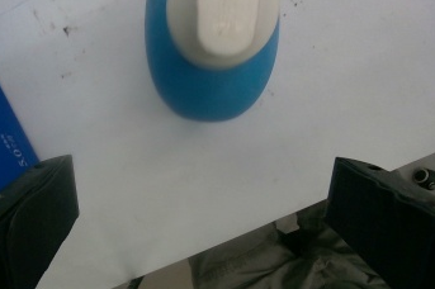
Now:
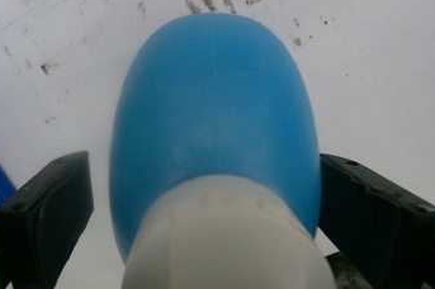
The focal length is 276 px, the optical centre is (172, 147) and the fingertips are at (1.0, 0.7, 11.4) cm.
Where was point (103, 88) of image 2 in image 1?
[115, 49]
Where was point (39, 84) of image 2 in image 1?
[60, 44]
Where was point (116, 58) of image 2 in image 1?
[127, 25]
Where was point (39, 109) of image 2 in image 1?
[58, 66]
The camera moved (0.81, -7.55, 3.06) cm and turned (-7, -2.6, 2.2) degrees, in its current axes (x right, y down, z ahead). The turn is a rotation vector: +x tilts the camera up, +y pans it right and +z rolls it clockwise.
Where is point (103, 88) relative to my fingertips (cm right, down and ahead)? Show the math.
Same point in image 1: (115, 49)
Lens distortion: small
Without the rotation = (115, 49) rotated by (7, 2.6, -2.2) degrees = (121, 12)
Shift in y = 12 - 88 = -76 px
Pixels from centre = 12 - 147 = -135 px
Depth = (focal length * move down - pixels from centre * move ahead) / shift = (276 * (-7.55) - (-135) * 3.06) / (-76) = (-2083.8 - (-413.1)) / (-76) = -1670.7 / (-76) = 22.0 cm
Right of the camera = (x - centre x) * depth / focal length = (103 - 172) * 22.0 / 276 = -5.5 cm
Down from the camera = (y - centre y) * depth / focal length = (88 - 147) * 22.0 / 276 = -4.7 cm
Offset = (right, down, depth) - fingertips = (-5.5, -4.7, 22.0) - (1.0, 0.7, 11.4) = (-6.5, -5.4, 10.6) cm
Would the fingertips close on that exact spot? no
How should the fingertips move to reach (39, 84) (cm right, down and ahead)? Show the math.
Same point in image 1: (60, 44)
Lens distortion: small
Without the rotation = (60, 44) rotated by (7, 2.6, -2.2) degrees = (64, 10)
Shift in y = 10 - 84 = -74 px
Pixels from centre = 10 - 147 = -137 px
Depth = (focal length * move down - pixels from centre * move ahead) / shift = (276 * (-7.55) - (-137) * 3.06) / (-74) = (-2083.8 - (-419.22)) / (-74) = -1664.58 / (-74) = 22.5 cm
Right of the camera = (x - centre x) * depth / focal length = (39 - 172) * 22.5 / 276 = -10.8 cm
Down from the camera = (y - centre y) * depth / focal length = (84 - 147) * 22.5 / 276 = -5.1 cm
Offset = (right, down, depth) - fingertips = (-10.8, -5.1, 22.5) - (1.0, 0.7, 11.4) = (-11.8, -5.8, 11.1) cm
Would the fingertips close on that exact spot? no
